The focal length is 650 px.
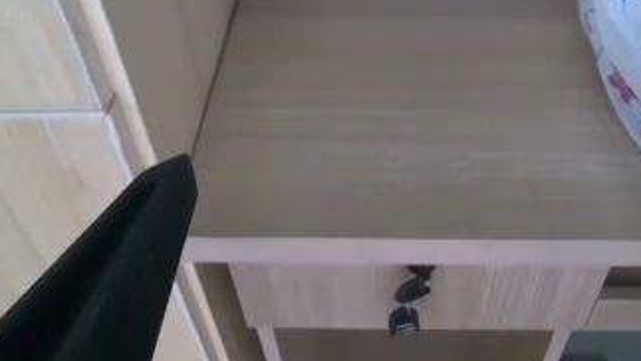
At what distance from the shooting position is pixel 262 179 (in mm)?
483

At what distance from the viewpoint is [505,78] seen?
543 mm

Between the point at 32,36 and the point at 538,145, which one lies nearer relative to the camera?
the point at 32,36

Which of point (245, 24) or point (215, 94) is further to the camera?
point (245, 24)

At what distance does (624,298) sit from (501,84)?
20.1cm

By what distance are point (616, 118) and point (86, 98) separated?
38.8cm

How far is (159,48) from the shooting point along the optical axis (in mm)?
432

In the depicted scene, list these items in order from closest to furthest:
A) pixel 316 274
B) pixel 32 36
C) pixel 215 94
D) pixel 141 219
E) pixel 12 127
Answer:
1. pixel 141 219
2. pixel 32 36
3. pixel 12 127
4. pixel 316 274
5. pixel 215 94

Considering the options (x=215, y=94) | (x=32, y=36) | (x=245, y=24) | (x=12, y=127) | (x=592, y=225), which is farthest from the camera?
(x=245, y=24)

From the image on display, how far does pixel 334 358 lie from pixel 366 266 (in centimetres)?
54.5

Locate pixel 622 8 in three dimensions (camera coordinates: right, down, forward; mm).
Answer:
(237, -134, 494)

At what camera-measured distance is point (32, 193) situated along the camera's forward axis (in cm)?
42.6

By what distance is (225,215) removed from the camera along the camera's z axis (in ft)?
1.521

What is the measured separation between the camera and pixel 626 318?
516 millimetres

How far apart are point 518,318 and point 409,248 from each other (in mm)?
148

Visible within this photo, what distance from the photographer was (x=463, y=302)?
0.508 m

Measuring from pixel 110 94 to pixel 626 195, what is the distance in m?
0.352

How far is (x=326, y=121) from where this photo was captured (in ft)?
1.702

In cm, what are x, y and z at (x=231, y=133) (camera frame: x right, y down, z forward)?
(-6.8, -3.5, 51.6)

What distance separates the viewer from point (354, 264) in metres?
0.474

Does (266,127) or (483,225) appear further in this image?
(266,127)

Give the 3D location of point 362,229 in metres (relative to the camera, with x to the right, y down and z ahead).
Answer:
(0.029, 0.035, 0.448)

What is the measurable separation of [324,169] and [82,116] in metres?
0.177
